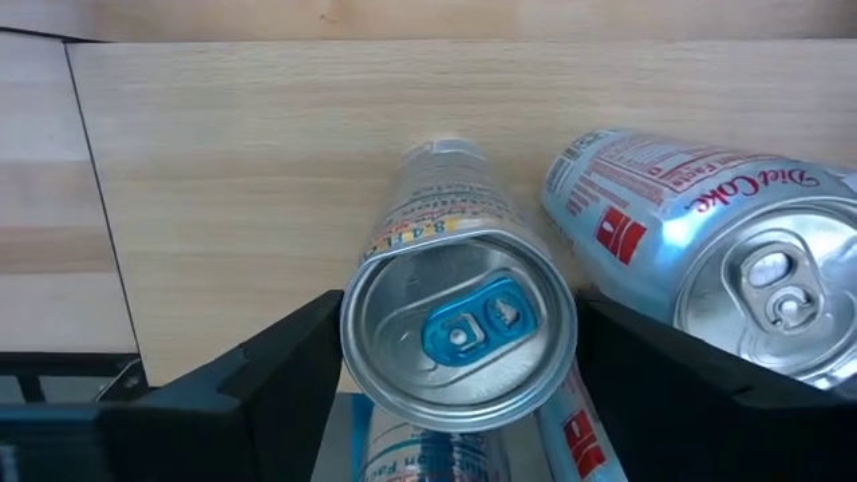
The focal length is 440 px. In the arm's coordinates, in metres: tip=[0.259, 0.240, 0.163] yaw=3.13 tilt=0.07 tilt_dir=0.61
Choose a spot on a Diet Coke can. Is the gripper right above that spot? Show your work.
Diet Coke can: pixel (576, 442)
Going straight down, the gripper lands at: (467, 316)
Offset right in the image ~ 0.042 m
Offset up in the image ~ -0.065 m
Image right, in the arm's axes = (cos(yaw), sin(yaw)) = (cos(3.13), sin(3.13)) = (-1.000, 0.012)
Image up, in the arm's axes = (-sin(yaw), cos(yaw)) = (-0.012, -1.000)
Move = offset right * image right + offset up * image up = 0.042 * (-1.000, 0.012) + (-0.065) * (-0.012, -1.000) = (-0.041, 0.066) m
New position = tip + move = (0.259, 0.240) + (-0.041, 0.066) = (0.218, 0.306) m
Length of the move = sqrt((-0.041)**2 + 0.066**2) = 0.078 m
Lined up (within 0.02 m)? 0.078 >= 0.02, so no
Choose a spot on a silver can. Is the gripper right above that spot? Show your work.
Silver can: pixel (459, 320)
Going straight down, the gripper lands at: (467, 316)
Offset right in the image ~ -0.002 m
Offset up in the image ~ 0.007 m
Image right, in the arm's axes = (cos(yaw), sin(yaw)) = (cos(3.13), sin(3.13)) = (-1.000, 0.012)
Image up, in the arm's axes = (-sin(yaw), cos(yaw)) = (-0.012, -1.000)
Move = offset right * image right + offset up * image up = -0.002 * (-1.000, 0.012) + 0.007 * (-0.012, -1.000) = (0.002, -0.007) m
New position = tip + move = (0.259, 0.240) + (0.002, -0.007) = (0.261, 0.233) m
Length of the move = sqrt(0.002**2 + (-0.007)**2) = 0.007 m
Lined up (within 0.02 m)? 0.007 < 0.02, so yes
